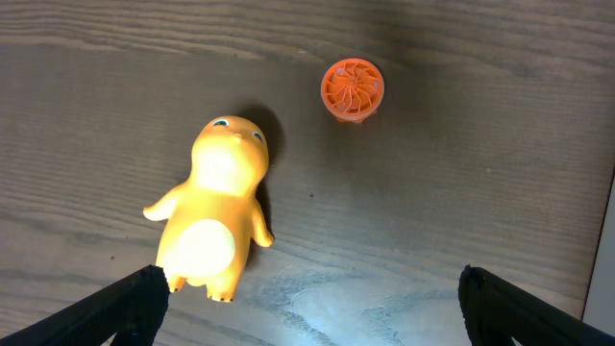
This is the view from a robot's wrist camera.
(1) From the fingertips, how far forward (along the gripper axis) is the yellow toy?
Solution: 12.2 centimetres.
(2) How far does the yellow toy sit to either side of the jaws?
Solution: Left by 7.2 centimetres.
